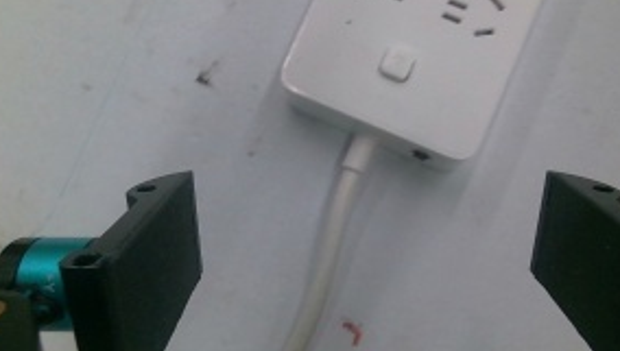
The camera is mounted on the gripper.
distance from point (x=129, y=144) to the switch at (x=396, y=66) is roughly 128 mm
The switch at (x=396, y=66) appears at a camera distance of 190 mm.
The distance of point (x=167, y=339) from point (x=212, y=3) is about 185 mm.
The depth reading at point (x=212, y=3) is 234 mm.
